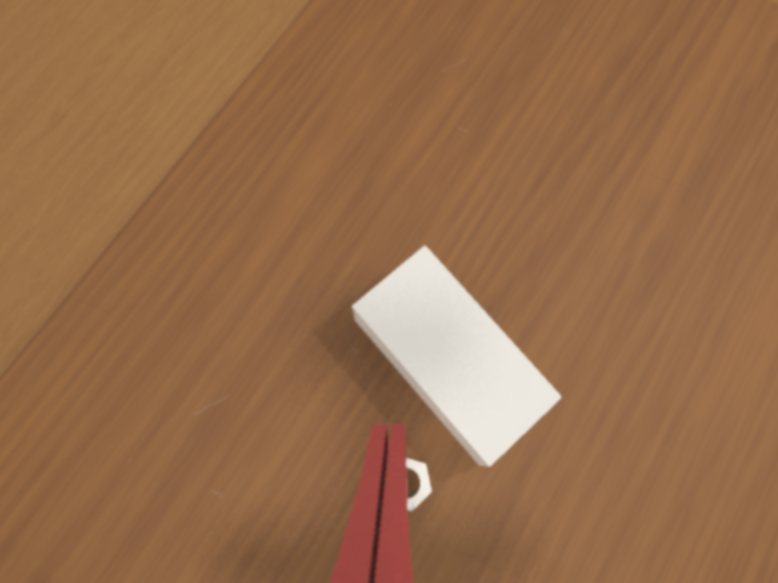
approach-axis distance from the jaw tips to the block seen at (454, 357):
153 mm.
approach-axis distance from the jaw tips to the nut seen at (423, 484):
136 mm.
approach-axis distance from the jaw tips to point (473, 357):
153 mm.
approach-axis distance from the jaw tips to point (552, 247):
218 mm.
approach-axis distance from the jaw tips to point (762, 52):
301 mm.
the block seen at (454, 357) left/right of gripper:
Right.
